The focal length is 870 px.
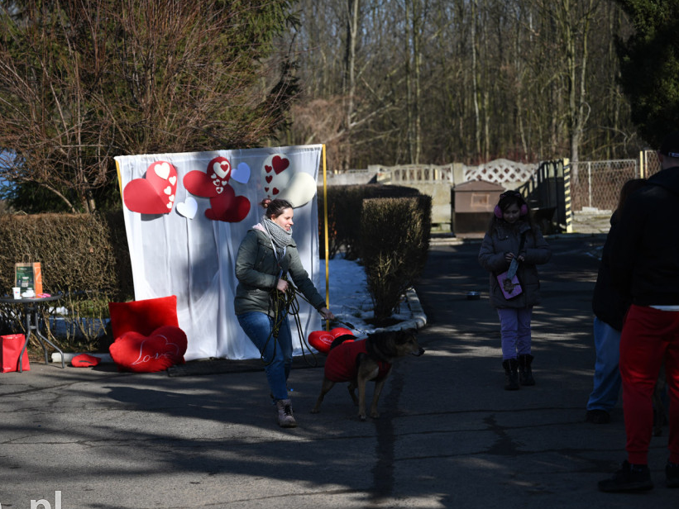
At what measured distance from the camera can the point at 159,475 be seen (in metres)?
5.83

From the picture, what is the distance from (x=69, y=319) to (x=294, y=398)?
13.4 ft

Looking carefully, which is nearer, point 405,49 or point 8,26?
point 8,26

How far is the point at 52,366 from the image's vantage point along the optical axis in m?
10.3

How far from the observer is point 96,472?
5.95 metres

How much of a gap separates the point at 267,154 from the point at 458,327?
3.65m

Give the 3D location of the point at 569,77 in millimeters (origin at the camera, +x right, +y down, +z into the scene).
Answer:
(9809, -7573, 37529)

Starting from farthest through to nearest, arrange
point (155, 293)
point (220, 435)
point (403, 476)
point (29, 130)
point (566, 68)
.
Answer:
point (566, 68), point (29, 130), point (155, 293), point (220, 435), point (403, 476)

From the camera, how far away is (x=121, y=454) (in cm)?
637

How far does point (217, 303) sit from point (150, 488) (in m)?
5.15

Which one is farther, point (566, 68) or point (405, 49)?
point (405, 49)

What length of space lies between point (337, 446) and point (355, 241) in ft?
45.7

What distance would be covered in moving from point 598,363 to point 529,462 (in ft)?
4.37

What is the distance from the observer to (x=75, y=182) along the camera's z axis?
13.4m

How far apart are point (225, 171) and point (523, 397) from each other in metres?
4.69

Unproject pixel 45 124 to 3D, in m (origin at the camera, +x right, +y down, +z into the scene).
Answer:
(-4.39, -1.94, 12.87)

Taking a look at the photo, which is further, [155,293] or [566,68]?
[566,68]

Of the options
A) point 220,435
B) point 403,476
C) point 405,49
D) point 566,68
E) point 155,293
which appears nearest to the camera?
point 403,476

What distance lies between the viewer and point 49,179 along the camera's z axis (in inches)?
528

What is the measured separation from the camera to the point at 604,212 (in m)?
33.8

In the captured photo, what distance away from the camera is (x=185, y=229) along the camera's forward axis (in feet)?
34.7

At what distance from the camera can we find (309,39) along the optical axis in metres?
47.7

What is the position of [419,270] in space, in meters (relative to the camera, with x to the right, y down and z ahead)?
(1.19, 0.24, 12.99)
